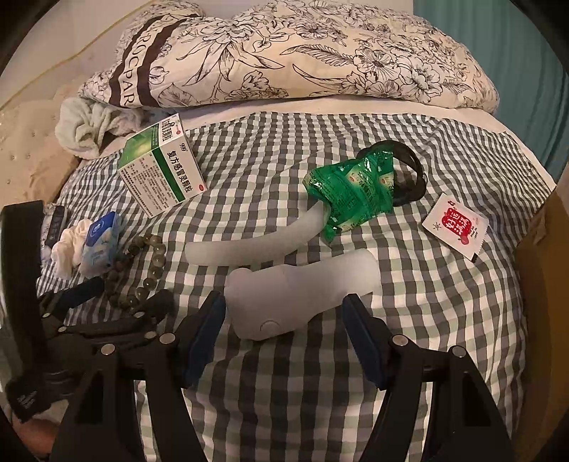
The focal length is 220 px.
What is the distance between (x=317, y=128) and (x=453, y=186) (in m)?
0.206

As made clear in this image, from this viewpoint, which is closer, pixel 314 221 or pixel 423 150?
pixel 314 221

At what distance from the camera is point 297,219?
19.7cm

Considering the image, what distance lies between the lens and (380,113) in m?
0.324

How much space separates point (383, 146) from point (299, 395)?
7.84 inches

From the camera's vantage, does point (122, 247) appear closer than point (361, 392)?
No

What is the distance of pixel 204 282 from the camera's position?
0.545ft

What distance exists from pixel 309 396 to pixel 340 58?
472mm

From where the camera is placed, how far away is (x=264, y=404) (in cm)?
10.2

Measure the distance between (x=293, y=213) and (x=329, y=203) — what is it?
5.0cm

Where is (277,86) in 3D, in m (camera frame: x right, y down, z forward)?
(-0.013, -0.277, 0.330)

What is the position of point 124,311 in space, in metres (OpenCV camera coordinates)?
(-0.146, 0.066, 0.153)

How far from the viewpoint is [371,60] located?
0.293 metres

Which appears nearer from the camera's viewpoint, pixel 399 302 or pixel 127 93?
pixel 399 302

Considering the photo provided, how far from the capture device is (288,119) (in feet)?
1.028

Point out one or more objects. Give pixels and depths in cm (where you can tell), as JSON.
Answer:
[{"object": "pale towel", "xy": [89, 128]}, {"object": "black ring", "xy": [409, 171]}, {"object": "green snack bag", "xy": [352, 188], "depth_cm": 15.9}, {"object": "teal curtain", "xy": [516, 71]}, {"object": "floral pillow", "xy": [285, 53], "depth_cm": 28.3}]

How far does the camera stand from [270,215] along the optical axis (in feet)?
0.658

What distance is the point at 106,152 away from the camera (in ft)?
1.403
